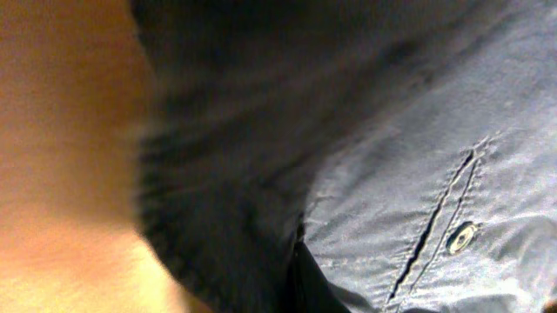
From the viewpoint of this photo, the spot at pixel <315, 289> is 6.2 centimeters away.
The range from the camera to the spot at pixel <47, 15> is 4.4 centimeters.
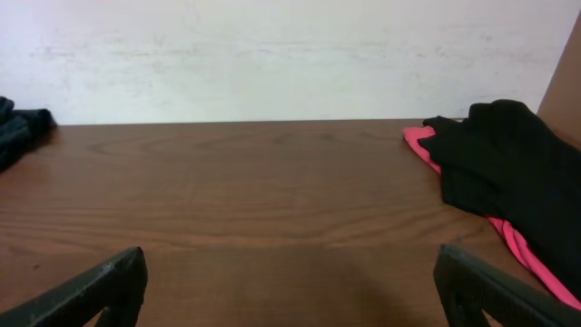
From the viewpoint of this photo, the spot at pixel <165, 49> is 53.0 centimeters away.
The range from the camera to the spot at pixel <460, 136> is 43.3 centimeters.
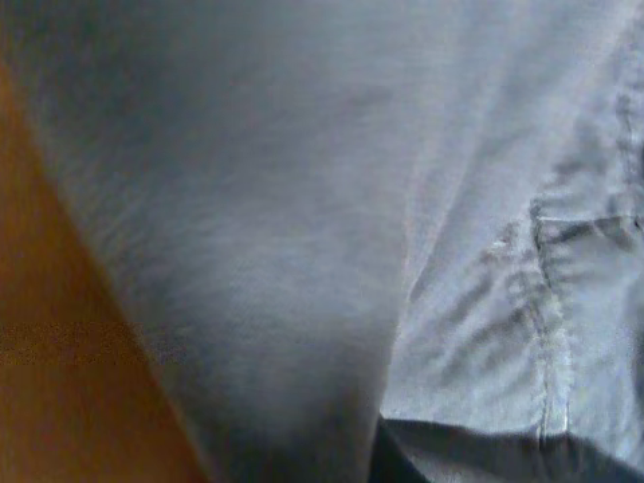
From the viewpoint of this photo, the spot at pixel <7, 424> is 8.9 centimeters away.
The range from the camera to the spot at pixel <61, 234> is 9.5 centimeters.
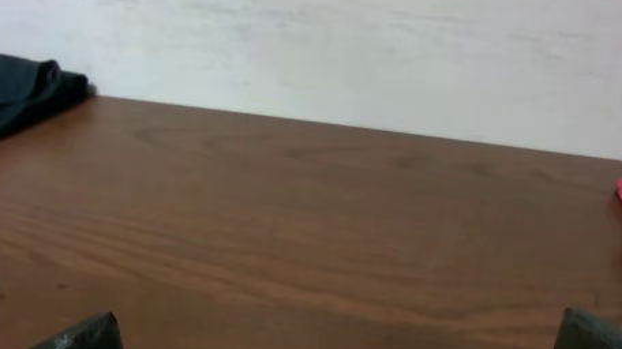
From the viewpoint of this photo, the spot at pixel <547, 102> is 53.0 centimeters away.
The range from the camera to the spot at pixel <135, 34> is 61.6 centimeters.
